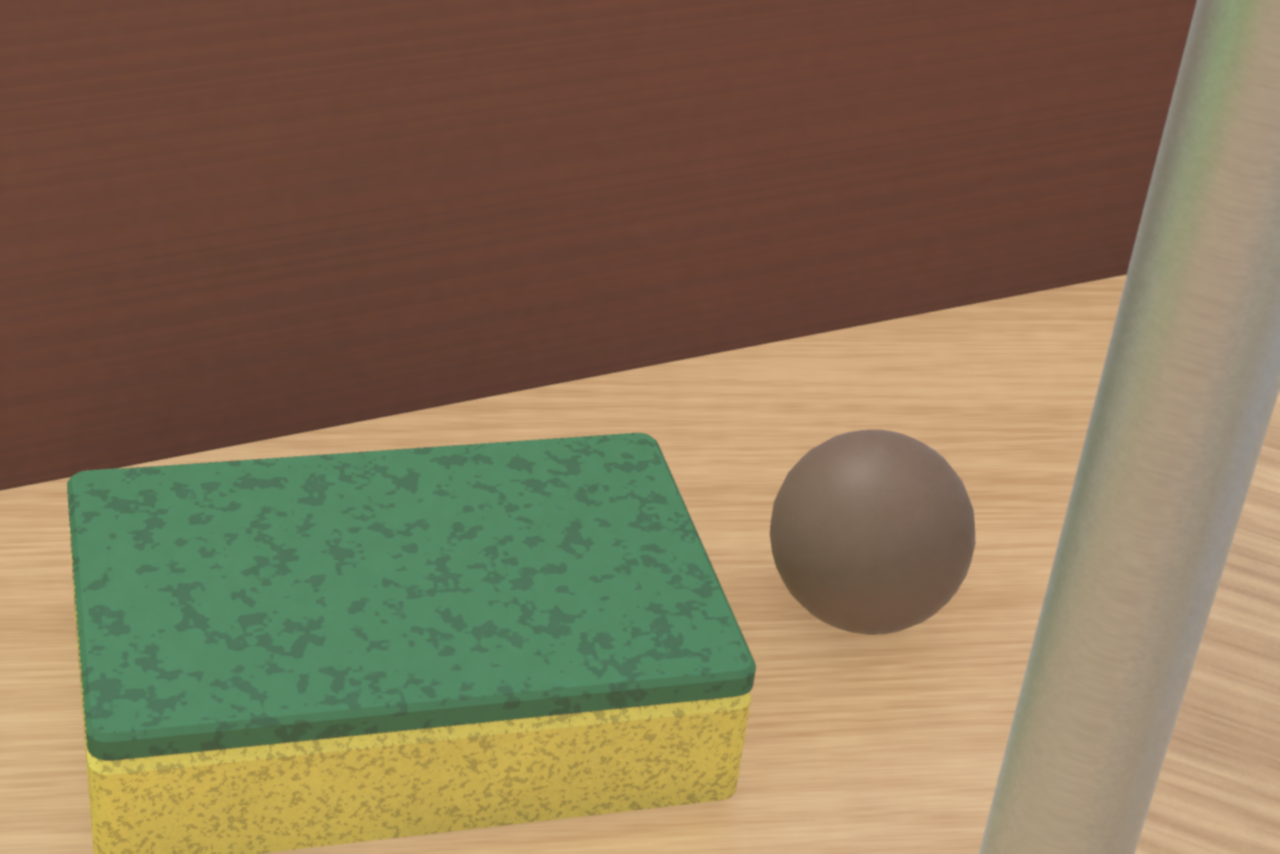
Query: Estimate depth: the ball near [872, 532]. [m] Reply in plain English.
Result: The depth is 0.411 m.
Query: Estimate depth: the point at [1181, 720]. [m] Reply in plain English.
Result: The depth is 0.414 m.
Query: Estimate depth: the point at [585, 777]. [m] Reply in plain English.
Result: The depth is 0.379 m.
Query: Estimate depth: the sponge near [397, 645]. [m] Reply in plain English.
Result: The depth is 0.372 m.
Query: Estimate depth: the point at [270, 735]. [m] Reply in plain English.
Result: The depth is 0.356 m.
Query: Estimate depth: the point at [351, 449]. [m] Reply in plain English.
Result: The depth is 0.470 m.
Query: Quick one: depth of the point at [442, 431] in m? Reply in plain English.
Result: The point at [442, 431] sits about 0.479 m away.
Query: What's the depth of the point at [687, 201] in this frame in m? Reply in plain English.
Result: Somewhere near 0.486 m.
